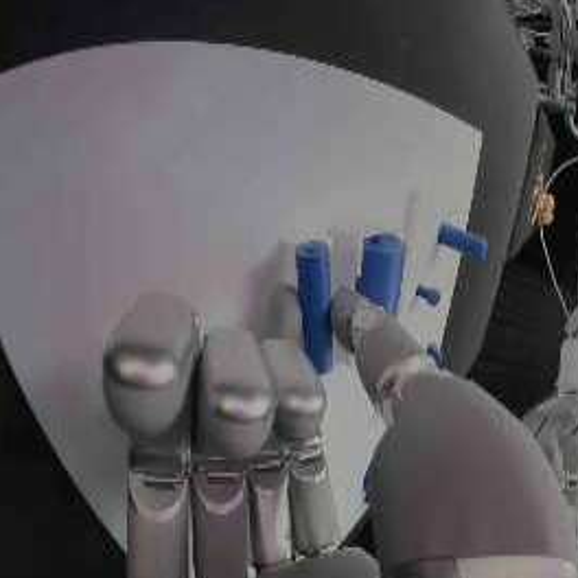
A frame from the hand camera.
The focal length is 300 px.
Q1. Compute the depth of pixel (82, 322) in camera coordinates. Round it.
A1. 0.09 meters.

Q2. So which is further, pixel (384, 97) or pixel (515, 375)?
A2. Pixel (515, 375).

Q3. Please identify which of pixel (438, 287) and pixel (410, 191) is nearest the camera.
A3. Pixel (410, 191).

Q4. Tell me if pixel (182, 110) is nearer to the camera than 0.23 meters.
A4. Yes.

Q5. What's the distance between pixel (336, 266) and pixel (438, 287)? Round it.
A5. 0.18 meters.

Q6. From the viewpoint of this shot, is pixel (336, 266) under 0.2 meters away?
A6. Yes.

